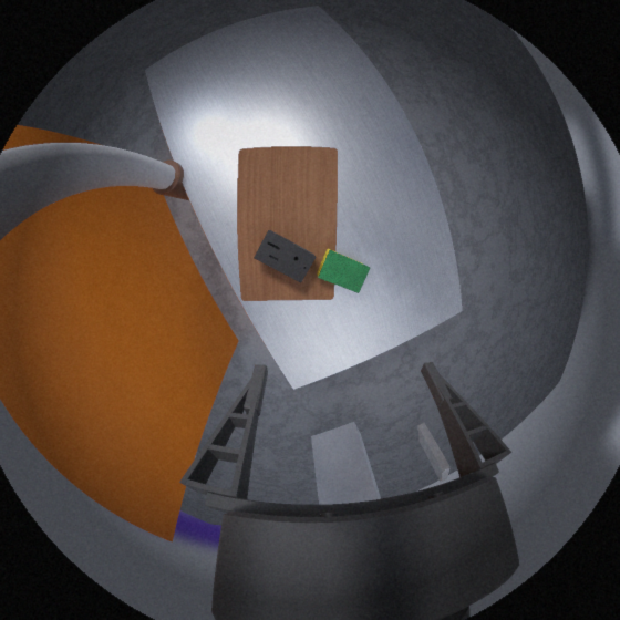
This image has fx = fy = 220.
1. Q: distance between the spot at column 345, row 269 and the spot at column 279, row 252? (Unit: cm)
15 centimeters
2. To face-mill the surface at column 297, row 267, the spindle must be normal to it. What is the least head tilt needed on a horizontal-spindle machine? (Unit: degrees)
90°
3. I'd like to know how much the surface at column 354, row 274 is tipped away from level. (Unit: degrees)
0°
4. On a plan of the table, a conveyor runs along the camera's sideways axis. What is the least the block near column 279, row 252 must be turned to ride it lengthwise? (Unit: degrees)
30°
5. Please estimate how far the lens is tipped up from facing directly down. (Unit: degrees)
21°
